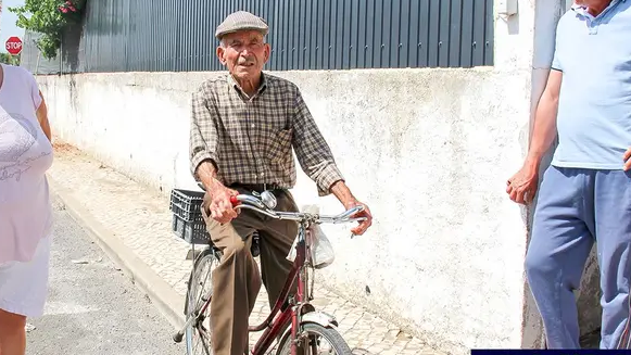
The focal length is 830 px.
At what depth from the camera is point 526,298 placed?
420 cm

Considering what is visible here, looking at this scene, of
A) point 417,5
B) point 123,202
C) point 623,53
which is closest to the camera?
point 623,53

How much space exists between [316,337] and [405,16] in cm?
280

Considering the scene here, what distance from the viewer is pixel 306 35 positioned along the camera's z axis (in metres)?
6.74

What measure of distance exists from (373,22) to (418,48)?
0.63 metres

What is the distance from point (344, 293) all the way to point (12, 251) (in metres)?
2.92

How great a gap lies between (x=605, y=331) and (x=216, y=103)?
2.00 metres

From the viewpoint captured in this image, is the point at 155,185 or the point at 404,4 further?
the point at 155,185

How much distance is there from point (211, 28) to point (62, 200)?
133 inches

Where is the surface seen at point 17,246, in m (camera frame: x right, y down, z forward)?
(-1.31, 0.31, 3.56)

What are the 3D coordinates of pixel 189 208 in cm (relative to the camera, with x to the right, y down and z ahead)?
(-64, 16, 416)

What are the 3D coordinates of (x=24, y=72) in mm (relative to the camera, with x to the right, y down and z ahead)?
(-1335, -484, 3730)

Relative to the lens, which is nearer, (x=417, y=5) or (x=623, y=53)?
(x=623, y=53)

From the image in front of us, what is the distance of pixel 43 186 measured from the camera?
3.69 metres

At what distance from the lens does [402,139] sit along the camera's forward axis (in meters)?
5.19

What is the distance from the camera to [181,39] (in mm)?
10342

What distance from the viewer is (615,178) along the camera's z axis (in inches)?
137

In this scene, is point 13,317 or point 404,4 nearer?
point 13,317

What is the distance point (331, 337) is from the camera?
3.07m

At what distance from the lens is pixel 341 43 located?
619cm

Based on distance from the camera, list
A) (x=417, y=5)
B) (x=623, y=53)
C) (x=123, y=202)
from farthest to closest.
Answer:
(x=123, y=202) → (x=417, y=5) → (x=623, y=53)

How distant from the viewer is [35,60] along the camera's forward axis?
71.3 feet

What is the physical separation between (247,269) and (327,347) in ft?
2.33
